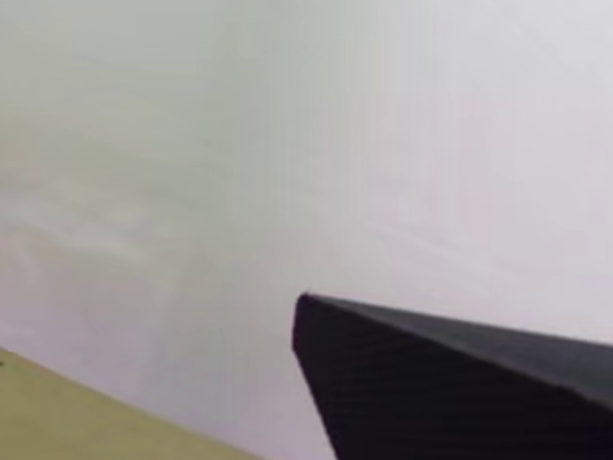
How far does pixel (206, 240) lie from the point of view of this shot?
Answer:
0.715 metres
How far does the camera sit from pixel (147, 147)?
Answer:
0.688 metres
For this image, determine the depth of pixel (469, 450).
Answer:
0.075 metres
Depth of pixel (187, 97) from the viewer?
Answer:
0.672 metres
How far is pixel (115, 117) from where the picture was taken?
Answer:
0.681 metres
